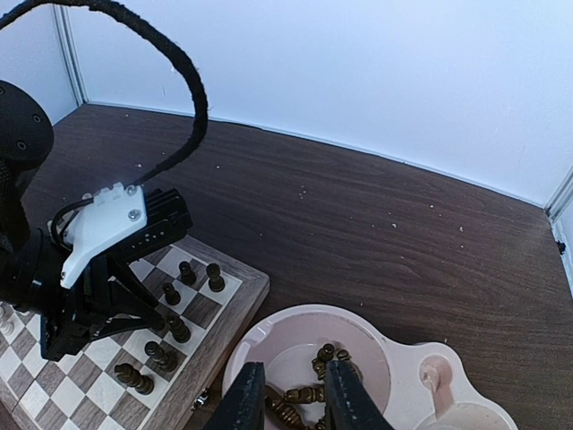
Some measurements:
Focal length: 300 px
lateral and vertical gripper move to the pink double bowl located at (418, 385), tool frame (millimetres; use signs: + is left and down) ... (-103, 126)
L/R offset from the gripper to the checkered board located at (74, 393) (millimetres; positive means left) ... 201
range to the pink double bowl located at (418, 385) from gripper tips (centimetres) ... 17.8
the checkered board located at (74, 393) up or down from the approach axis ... down
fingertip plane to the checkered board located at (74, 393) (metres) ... 0.049
